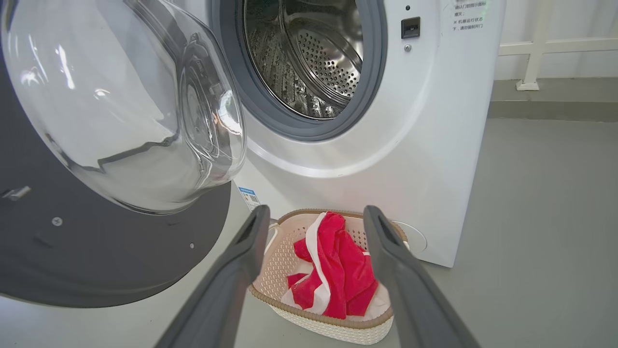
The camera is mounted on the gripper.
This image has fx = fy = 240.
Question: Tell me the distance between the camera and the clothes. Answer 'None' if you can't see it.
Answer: I'd estimate 0.428 metres.

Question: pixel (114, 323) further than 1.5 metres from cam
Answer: No

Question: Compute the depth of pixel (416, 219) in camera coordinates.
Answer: 0.465 metres from the camera.

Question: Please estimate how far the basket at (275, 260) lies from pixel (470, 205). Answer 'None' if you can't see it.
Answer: 0.553 metres or so.

